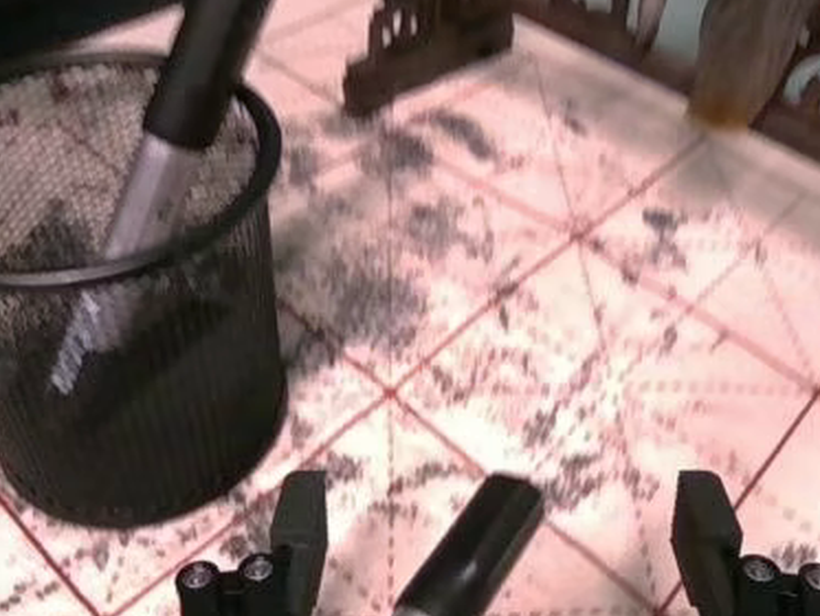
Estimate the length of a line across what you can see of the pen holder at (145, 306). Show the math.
Real span ≈ 12.4 cm
Opposite edges: (18, 69), (238, 480)
Span in the image = √((238 - 18)² + (480 - 69)²) = 466 px
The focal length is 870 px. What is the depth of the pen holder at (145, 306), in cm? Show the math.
Depth = focal length · real span / span in the image = 870 · 12.4 / 466 = 23.2 cm
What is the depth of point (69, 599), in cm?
21.4
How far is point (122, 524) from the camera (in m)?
0.228
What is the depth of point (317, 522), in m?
0.148
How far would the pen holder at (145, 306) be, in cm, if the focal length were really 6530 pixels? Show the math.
Depth = focal length · real span / span in the image = 6530 · 12.4 / 466 = 173.8 cm
